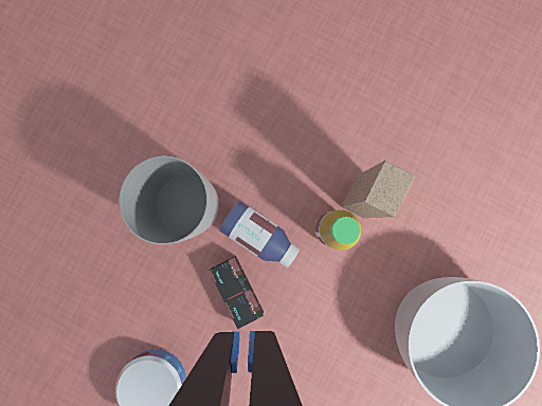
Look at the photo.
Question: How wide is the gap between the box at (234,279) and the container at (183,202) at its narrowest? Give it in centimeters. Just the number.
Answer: 4.7

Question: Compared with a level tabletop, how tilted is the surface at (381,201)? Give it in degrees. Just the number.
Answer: 1

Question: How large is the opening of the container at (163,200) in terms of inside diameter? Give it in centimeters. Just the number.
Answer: 9.3

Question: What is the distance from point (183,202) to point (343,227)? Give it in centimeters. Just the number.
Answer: 22.6

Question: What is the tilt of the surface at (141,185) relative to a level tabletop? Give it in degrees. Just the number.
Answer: 88

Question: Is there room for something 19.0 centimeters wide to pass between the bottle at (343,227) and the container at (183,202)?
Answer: No

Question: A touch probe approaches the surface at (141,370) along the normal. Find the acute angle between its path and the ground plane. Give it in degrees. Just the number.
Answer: 90

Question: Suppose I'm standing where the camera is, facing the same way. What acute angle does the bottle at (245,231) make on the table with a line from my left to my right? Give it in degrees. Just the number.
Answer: 34

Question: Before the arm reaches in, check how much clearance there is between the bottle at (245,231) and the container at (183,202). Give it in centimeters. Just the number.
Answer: 1.4

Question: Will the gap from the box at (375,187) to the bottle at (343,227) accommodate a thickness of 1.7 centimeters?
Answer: No

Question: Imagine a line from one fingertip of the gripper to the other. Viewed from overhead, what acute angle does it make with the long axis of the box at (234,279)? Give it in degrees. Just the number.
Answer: 65

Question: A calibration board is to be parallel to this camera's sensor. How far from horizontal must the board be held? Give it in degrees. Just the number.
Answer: 3

